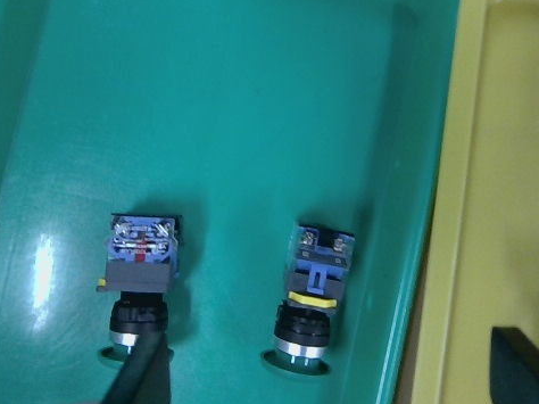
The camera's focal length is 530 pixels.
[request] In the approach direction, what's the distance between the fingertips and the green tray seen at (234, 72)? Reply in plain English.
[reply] Along the gripper's pointing direction, the green tray seen at (234, 72) lies ahead of the fingertips by 15.4cm.
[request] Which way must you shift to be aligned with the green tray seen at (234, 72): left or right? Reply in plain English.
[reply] In this image, the green tray seen at (234, 72) sits on the gripper's left.
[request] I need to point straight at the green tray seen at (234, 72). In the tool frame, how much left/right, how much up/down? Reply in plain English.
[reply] To center the green tray seen at (234, 72) on the tool axis, the gripper moves 4.2cm left and 8.7cm up.
